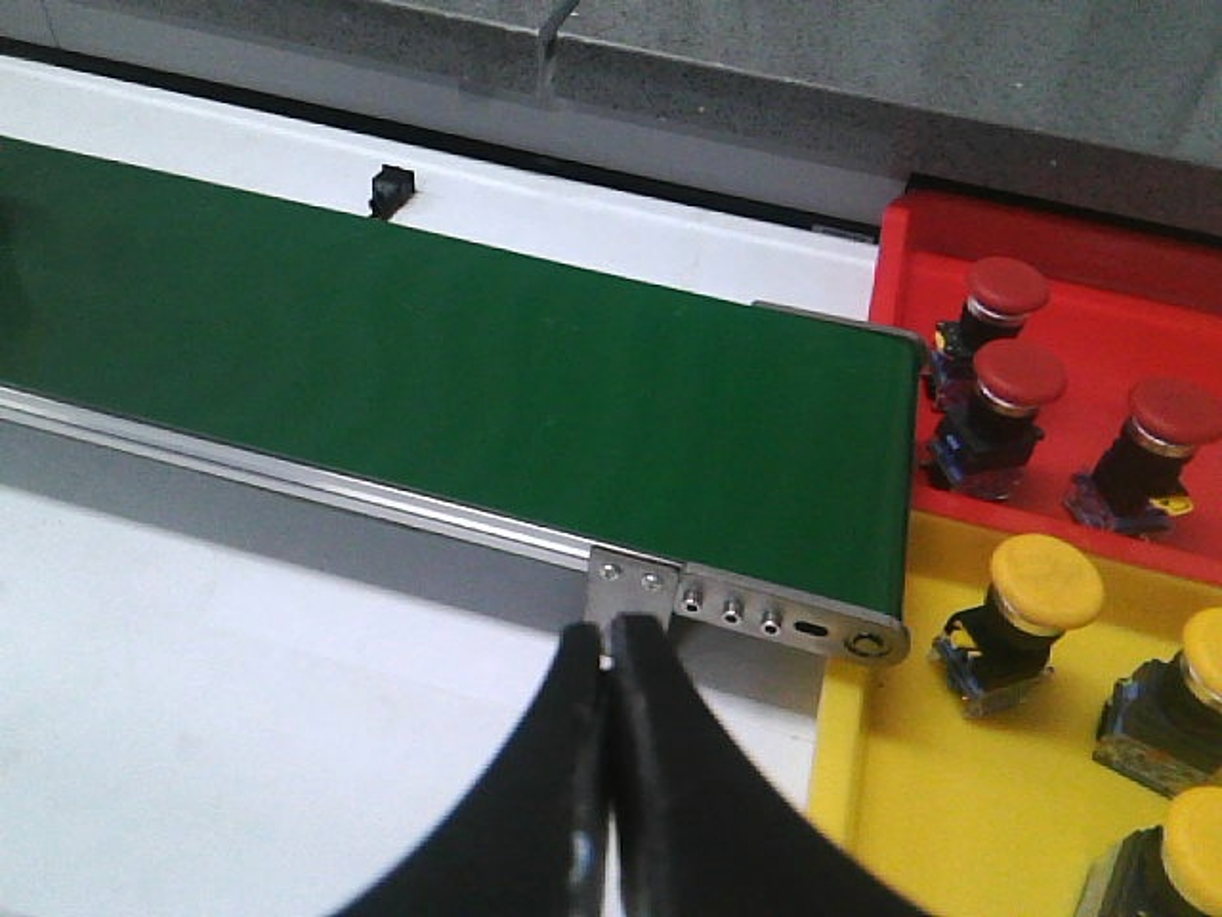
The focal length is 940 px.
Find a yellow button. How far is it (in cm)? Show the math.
Position in the image: (1045, 577)
Edges: (993, 581), (1100, 581)
Span in the image = 1100 - 993 = 107 px
Physical span ≈ 3.6 cm
Depth = focal length * physical span / span in the image = 940 * 3.6 / 107 = 31.6 cm
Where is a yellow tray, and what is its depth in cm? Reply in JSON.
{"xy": [982, 816], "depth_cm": 34.4}
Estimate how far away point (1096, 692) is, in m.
0.381
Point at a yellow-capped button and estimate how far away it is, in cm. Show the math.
Position in the image: (1203, 631)
Edges: (1201, 610), (1201, 682)
Span in the image = 682 - 610 = 72 px
Physical span ≈ 2.5 cm
Depth = focal length * physical span / span in the image = 940 * 2.5 / 72 = 32.6 cm
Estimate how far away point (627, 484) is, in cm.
35.2
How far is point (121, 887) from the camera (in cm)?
31.4
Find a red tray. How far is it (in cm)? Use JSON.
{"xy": [1135, 310], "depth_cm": 55.1}
